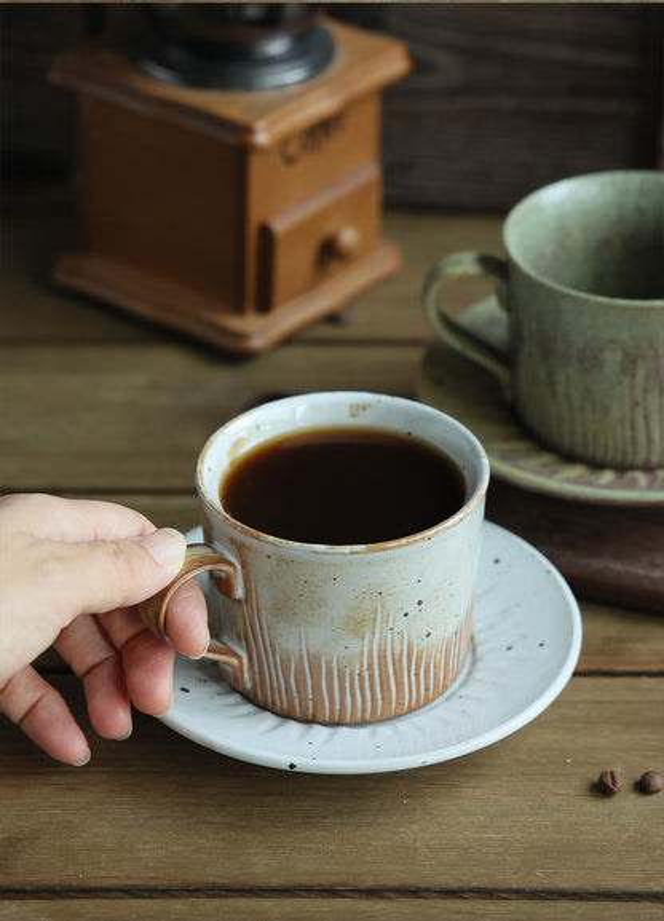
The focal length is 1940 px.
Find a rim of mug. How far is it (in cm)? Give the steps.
Pixel: (347, 548)
Opposite edges: (197, 478), (487, 474)
Size in pixels = √((487 - 197)² + (478 - 474)²) = 290 px
Physical size ≈ 9.0 cm
Distance = focal length · physical size / size in pixels = 1940 · 9.0 / 290 = 60.2 cm
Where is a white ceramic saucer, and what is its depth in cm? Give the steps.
Pixel: (439, 728)
Opposite edges: (209, 747), (580, 626)
Size in pixels = √((580 - 209)² + (747 - 626)²) = 390 px
Physical size ≈ 12.4 cm
Distance = focal length · physical size / size in pixels = 1940 · 12.4 / 390 = 61.7 cm
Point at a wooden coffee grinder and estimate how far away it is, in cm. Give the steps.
Pixel: (230, 169)
Opposite edges: (176, 326), (288, 3)
Size in pixels = √((288 - 176)² + (326 - 3)²) = 342 px
Physical size ≈ 15.2 cm
Distance = focal length · physical size / size in pixels = 1940 · 15.2 / 342 = 86.2 cm
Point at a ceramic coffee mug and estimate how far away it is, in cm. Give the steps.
Pixel: (339, 591)
Opposite edges: (316, 719), (364, 393)
Size in pixels = √((364 - 316)² + (719 - 393)²) = 330 px
Physical size ≈ 10.3 cm
Distance = focal length · physical size / size in pixels = 1940 · 10.3 / 330 = 60.6 cm
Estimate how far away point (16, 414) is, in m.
0.825
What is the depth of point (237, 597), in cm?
60.6
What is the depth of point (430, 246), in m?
0.966
